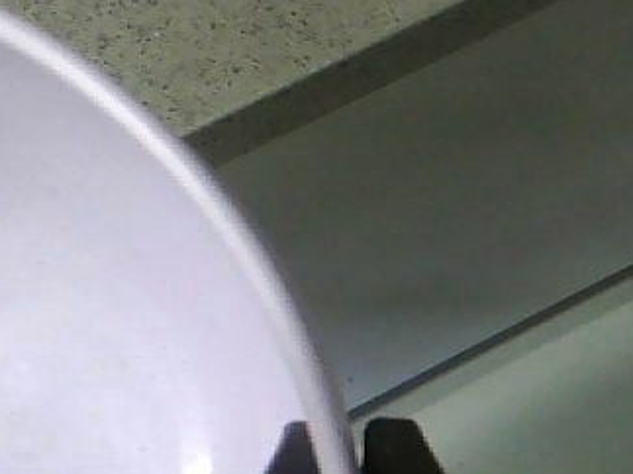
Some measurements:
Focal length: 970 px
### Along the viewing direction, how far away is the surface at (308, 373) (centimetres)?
10.9 cm.

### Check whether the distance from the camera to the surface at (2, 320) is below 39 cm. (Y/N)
Y

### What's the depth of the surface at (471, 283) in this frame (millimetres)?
860 mm.

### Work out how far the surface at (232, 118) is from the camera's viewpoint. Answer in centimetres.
41.4 cm.

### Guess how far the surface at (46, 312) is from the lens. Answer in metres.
I'd say 0.159 m.

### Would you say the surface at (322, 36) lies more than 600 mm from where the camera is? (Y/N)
N

